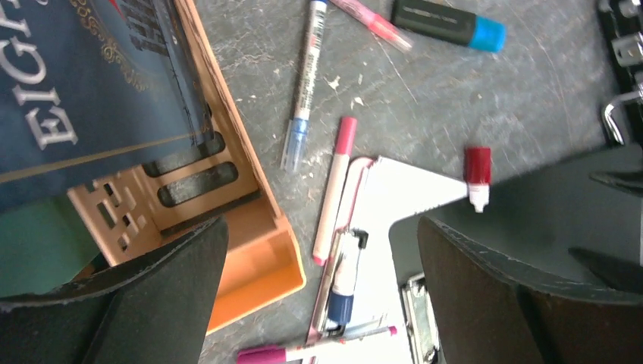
In camera coordinates, the dark blue book at (76, 91) has a depth of 11.5 centimetres.
The blue-capped marker at (344, 281) has a depth from the camera of 26.7 centimetres.
The pink pen at (334, 190) and the dark blue book at (76, 91) are 18.2 centimetres apart.
The point at (570, 271) sits deeper in the scene than the pink pen at (334, 190), by 10.4 centimetres.
The scene depth at the point at (608, 326) is 5.0 centimetres.
